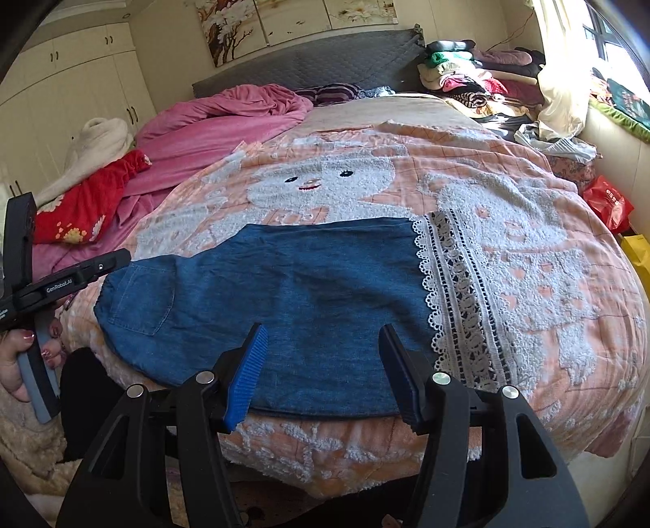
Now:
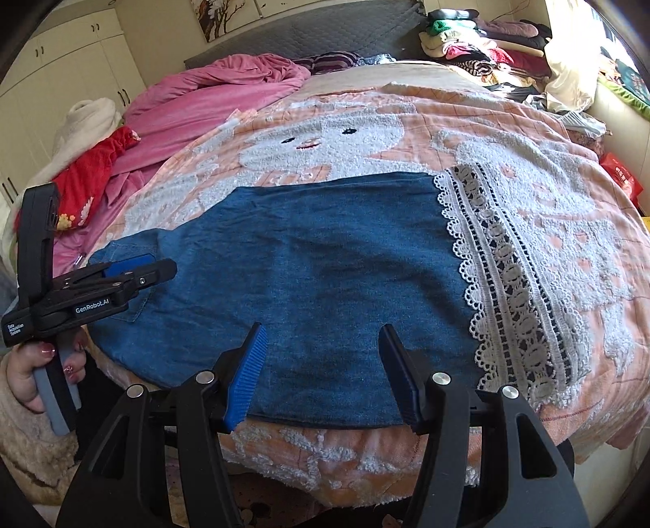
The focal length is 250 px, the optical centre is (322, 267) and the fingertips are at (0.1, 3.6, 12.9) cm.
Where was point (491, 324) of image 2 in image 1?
[448, 341]
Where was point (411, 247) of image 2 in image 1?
[389, 282]
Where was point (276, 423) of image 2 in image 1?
[279, 417]
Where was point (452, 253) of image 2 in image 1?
[421, 286]
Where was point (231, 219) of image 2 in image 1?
[242, 252]
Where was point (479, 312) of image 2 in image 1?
[439, 332]
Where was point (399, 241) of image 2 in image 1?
[380, 276]
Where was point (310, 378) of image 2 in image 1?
[308, 380]
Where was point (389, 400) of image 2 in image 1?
[369, 397]
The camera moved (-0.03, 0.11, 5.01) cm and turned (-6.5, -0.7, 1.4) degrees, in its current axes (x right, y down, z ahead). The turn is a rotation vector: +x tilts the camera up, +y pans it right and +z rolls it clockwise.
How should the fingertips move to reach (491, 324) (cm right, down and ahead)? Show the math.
Match in image 1: (448, 341)
Lens distortion: too large to triangulate
Depth: about 11.7 cm
Right of the camera: about 9.7 cm
Down from the camera: about 3.3 cm
Offset = (right, down, depth) - fingertips = (9.7, 3.3, 11.7) - (0.1, 3.6, 12.9) = (9.6, -0.3, -1.2) cm
If I closed now, would that point be between the fingertips? no
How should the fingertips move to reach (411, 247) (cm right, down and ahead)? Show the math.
Match in image 1: (389, 282)
Lens distortion: too large to triangulate
Depth: about 16.9 cm
Right of the camera: about 6.3 cm
Down from the camera: about -1.4 cm
Offset = (right, down, depth) - fingertips = (6.3, -1.4, 16.9) - (0.1, 3.6, 12.9) = (6.2, -5.0, 4.0) cm
If I closed now, would that point be between the fingertips? no
